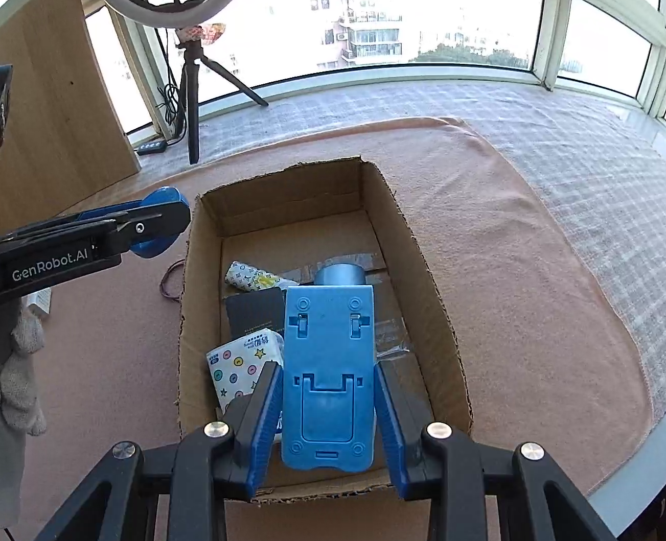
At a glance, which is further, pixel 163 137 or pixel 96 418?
pixel 163 137

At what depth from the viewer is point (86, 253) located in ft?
0.312

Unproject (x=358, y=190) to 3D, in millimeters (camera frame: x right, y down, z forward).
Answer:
(25, -80, 308)

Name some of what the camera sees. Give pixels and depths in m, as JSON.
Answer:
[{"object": "cardboard box", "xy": [415, 262], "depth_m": 0.221}, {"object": "desk", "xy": [520, 221], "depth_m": 0.308}, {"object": "blue plastic stand", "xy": [328, 369], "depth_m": 0.118}]

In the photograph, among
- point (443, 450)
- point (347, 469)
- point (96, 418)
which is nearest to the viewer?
point (443, 450)

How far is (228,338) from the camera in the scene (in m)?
0.251

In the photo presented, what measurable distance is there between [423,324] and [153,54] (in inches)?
22.51

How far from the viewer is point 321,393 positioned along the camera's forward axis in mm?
115

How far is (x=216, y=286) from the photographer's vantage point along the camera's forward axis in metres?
0.274

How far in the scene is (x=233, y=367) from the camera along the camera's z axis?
7.76 inches

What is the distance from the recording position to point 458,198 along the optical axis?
33.3 centimetres

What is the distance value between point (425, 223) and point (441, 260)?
48 millimetres

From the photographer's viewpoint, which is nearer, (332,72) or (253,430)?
(253,430)

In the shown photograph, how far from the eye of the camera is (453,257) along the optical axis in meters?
0.288

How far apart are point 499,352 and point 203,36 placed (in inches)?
21.08

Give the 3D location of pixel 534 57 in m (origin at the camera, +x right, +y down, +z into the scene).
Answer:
(0.524, -0.566, 0.555)

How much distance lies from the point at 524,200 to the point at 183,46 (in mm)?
507

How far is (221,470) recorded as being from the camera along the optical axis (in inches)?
2.51
